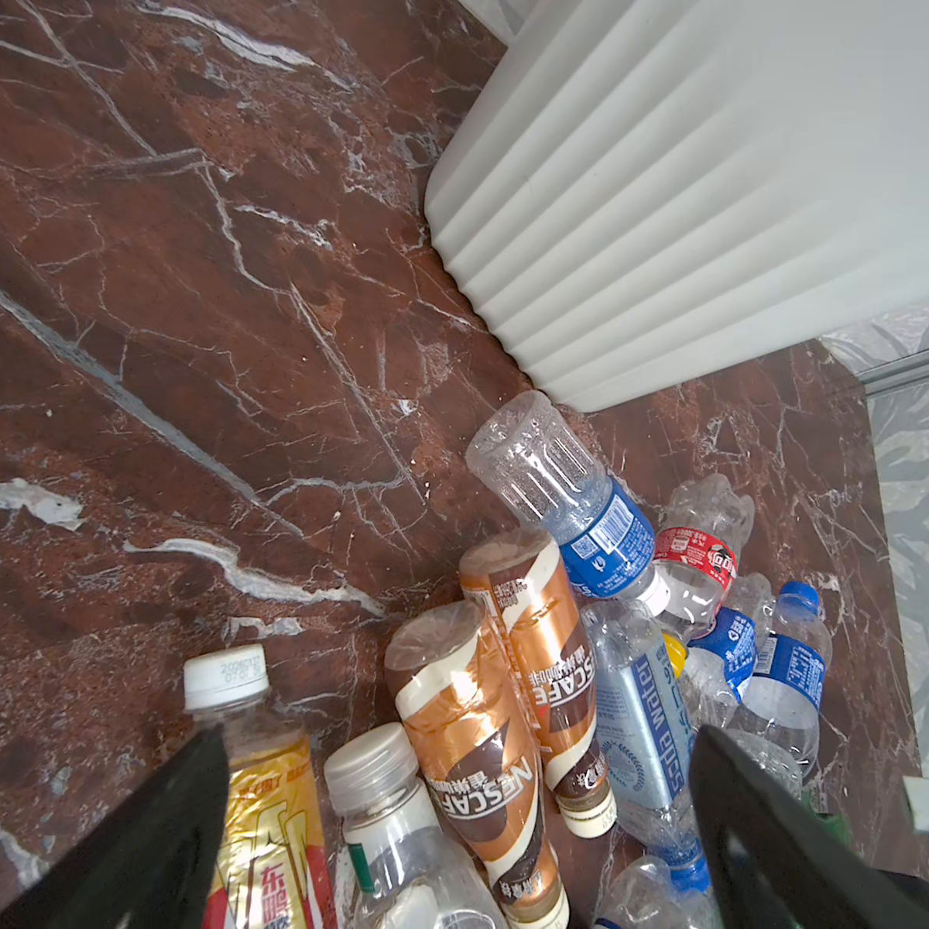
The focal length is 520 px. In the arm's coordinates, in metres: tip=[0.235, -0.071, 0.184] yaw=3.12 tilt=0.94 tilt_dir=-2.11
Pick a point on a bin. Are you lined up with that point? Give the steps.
Bin: at (763, 202)
Going straight down, the gripper lands at: (254, 701)
Gap right in the picture ≈ 0.147 m
Gap up in the picture ≈ 0.183 m
Picture right, in the arm's axes = (cos(yaw), sin(yaw)) = (cos(3.12), sin(3.12)) = (-1.000, 0.022)
Picture up, in the arm's axes = (-sin(yaw), cos(yaw)) = (-0.022, -1.000)
Move = gap right × picture right + gap up × picture up = 0.147 × (-1.000, 0.022) + 0.183 × (-0.022, -1.000) = (-0.151, -0.180) m
Goal = tip + move = (0.235, -0.071) + (-0.151, -0.180) = (0.084, -0.251) m
Length of the move = √((-0.151)² + (-0.180)²) = 0.235 m
Lined up (within 0.02 m)? 0.235 ≥ 0.02, so no
